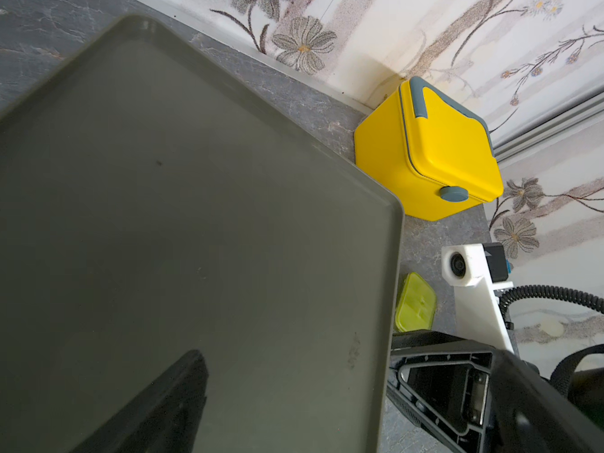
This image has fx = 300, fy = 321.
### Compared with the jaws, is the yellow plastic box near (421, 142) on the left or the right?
right

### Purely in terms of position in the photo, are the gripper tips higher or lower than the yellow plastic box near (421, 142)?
lower

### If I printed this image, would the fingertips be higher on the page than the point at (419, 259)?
no

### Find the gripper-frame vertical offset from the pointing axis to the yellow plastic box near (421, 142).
down 40 mm

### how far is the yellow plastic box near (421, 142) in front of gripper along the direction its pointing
338 mm

